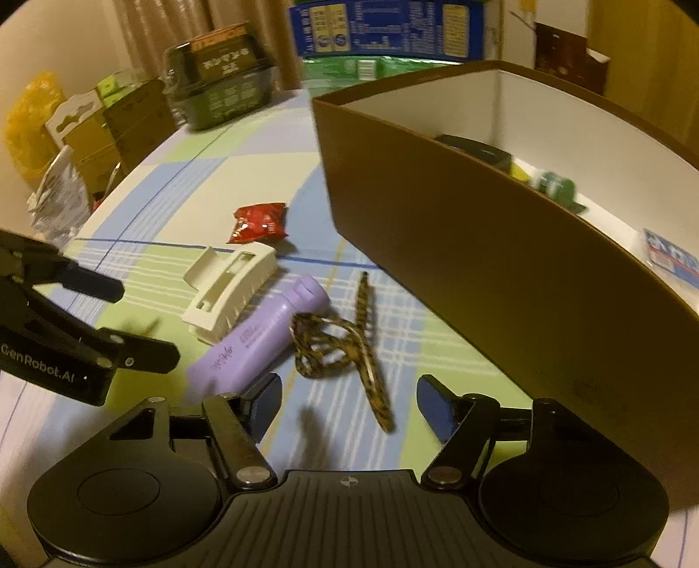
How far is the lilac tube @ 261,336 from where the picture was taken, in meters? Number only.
0.198
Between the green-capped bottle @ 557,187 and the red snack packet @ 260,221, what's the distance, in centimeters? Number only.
25.0
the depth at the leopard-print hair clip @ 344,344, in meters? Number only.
0.203
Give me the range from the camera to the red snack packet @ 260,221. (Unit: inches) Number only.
10.1
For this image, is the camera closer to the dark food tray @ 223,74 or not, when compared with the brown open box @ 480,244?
Nope
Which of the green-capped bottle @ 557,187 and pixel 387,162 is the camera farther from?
green-capped bottle @ 557,187
